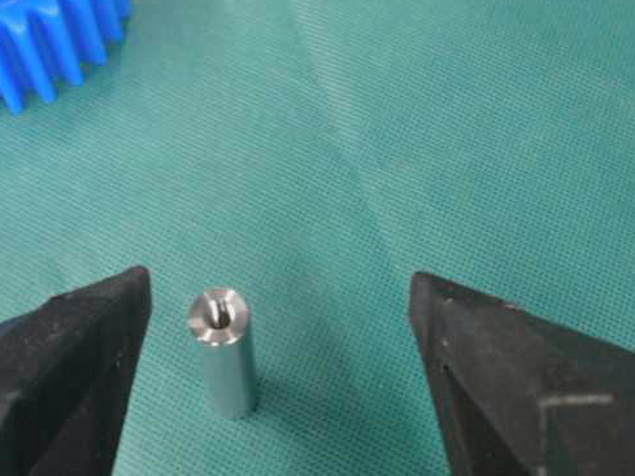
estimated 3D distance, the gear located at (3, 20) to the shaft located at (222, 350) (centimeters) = 11.3
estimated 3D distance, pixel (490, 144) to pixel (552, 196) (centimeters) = 2.2
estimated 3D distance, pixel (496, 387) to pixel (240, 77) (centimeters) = 15.0
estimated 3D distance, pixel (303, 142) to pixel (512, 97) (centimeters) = 6.0
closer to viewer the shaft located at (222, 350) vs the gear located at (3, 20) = shaft
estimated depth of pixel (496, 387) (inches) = 4.5
